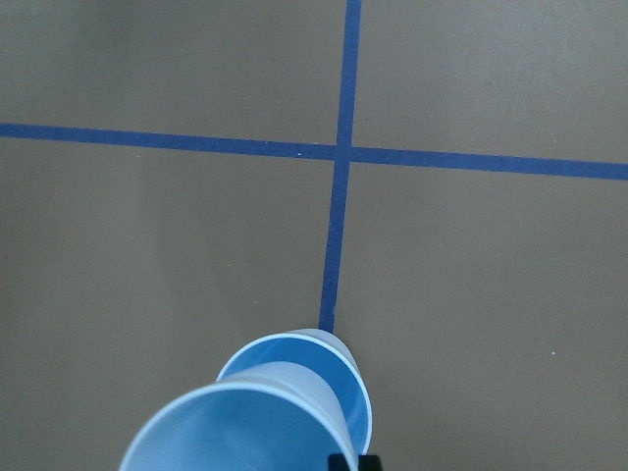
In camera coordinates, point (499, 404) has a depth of 0.278 m.
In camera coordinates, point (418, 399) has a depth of 0.284 m.
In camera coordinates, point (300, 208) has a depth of 0.299 m.
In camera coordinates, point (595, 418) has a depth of 0.272 m.
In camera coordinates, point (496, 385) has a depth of 0.279 m.
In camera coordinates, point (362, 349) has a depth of 0.290 m.
